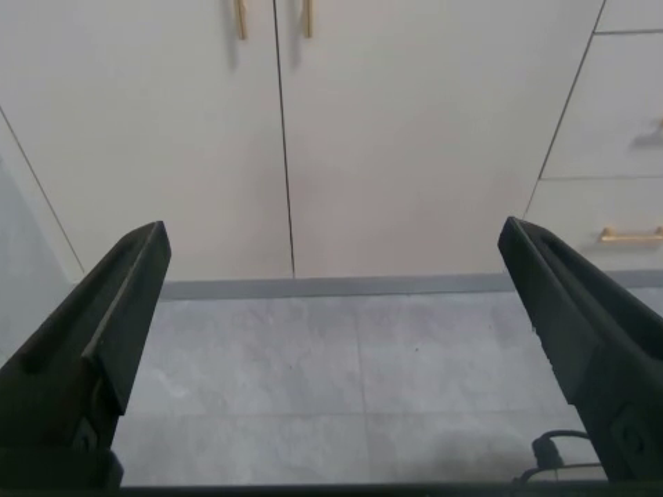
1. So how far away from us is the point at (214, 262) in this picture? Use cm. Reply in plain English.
The range from the camera to the point at (214, 262) is 85.5cm.
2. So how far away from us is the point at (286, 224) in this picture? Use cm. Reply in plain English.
The range from the camera to the point at (286, 224) is 80.4cm.
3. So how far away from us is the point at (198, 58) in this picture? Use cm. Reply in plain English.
The range from the camera to the point at (198, 58) is 59.4cm.
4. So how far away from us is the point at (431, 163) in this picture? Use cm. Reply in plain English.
The range from the camera to the point at (431, 163) is 73.7cm.
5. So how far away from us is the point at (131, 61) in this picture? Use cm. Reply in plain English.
The range from the camera to the point at (131, 61) is 58.7cm.
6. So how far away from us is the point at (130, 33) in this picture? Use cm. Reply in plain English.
The range from the camera to the point at (130, 33) is 56.3cm.
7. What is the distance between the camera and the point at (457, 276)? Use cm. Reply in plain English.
The point at (457, 276) is at a depth of 99.5cm.
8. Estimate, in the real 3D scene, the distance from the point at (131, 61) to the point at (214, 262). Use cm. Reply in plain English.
The 3D distance between the point at (131, 61) and the point at (214, 262) comes to 38.9cm.
